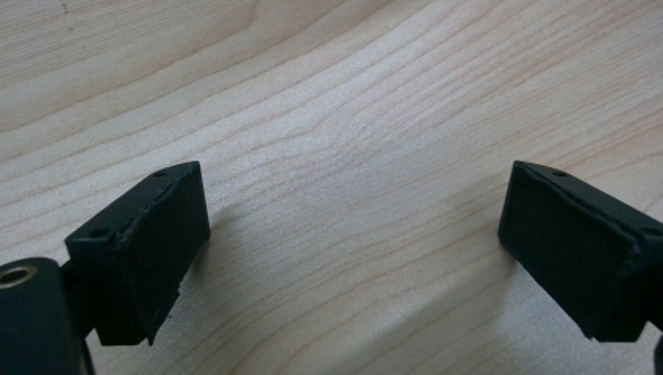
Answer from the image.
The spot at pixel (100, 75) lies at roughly 0.125 m from the camera.
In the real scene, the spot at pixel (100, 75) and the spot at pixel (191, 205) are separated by 0.080 m, point to point.
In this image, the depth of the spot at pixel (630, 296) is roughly 0.062 m.
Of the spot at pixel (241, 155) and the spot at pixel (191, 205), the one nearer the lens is the spot at pixel (191, 205).
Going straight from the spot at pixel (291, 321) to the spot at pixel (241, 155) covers 0.055 m.
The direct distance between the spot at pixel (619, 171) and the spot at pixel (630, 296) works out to 0.072 m.
